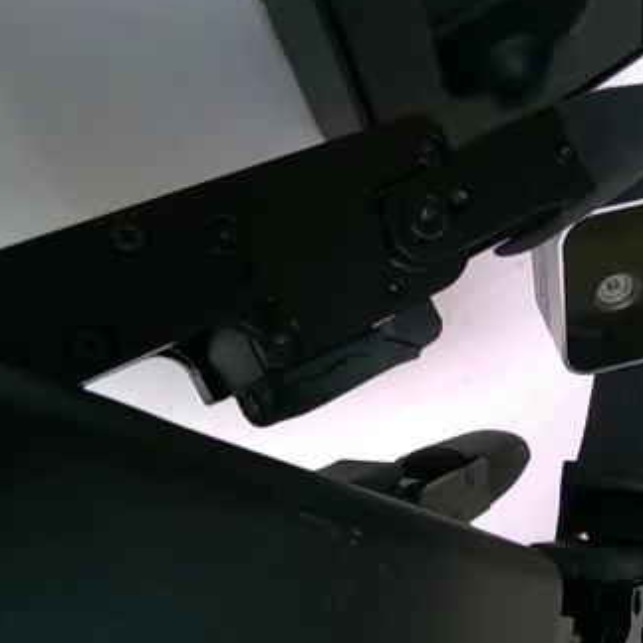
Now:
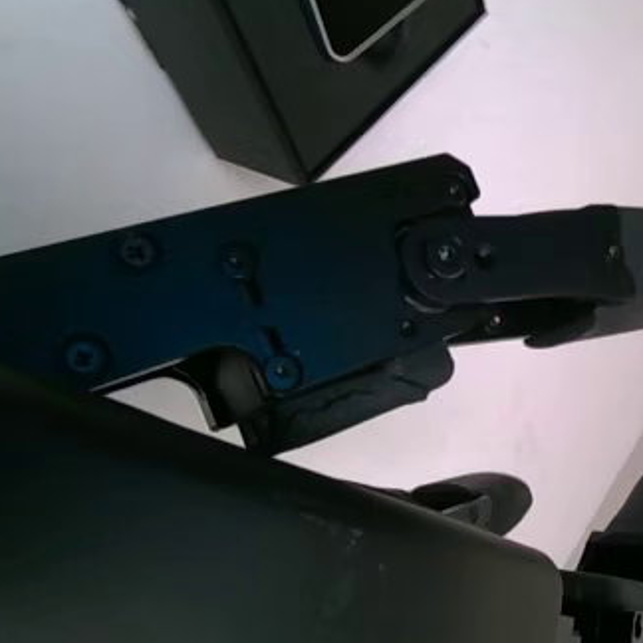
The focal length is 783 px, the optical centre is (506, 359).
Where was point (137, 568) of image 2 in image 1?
on the gripper
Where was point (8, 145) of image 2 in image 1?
[117, 124]
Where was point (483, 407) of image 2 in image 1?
[567, 394]
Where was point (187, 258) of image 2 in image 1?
on the gripper
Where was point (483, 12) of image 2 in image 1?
out of view
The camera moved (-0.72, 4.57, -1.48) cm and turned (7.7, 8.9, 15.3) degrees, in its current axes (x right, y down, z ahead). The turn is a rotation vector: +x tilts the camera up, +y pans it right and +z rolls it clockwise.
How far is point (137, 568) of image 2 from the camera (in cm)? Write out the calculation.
Same point in image 1: it moves with the camera, so can't triangulate
Estimated depth ≈ 5.5 cm
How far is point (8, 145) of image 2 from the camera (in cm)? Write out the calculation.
Same point in image 1: (117, 124)
Lens distortion: too large to triangulate
Estimated depth ≈ 17.2 cm
